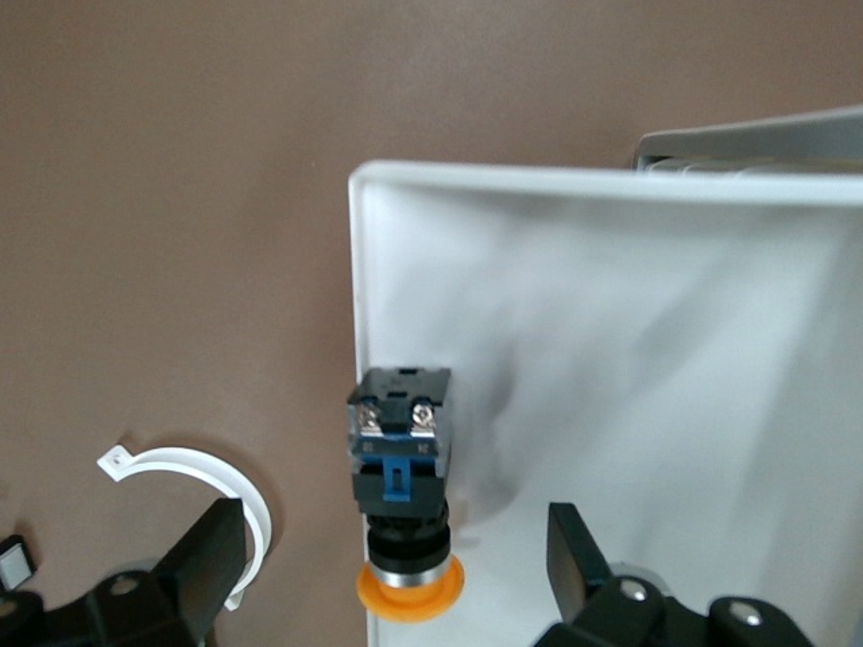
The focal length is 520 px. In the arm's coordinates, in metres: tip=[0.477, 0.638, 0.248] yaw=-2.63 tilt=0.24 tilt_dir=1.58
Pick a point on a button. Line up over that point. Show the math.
Button: pixel (399, 503)
Where the gripper would land: (402, 506)
Gap right in the image ≈ -0.002 m
Gap up in the image ≈ 0.001 m
Image right, in the arm's axes = (cos(yaw), sin(yaw)) = (cos(-2.63), sin(-2.63)) = (-0.872, -0.490)
Image up, in the arm's axes = (-sin(yaw), cos(yaw)) = (0.490, -0.872)
Move = gap right × image right + gap up × image up = -0.002 × (-0.872, -0.490) + 0.001 × (0.490, -0.872) = (0.002, 0.000) m
New position = tip + move = (0.477, 0.638) + (0.002, 0.000) = (0.479, 0.638) m
Length of the move = √(0.002² + 0.000²) = 0.002 m
Lined up already (within 0.02 m)? 0.002 < 0.02, so yes
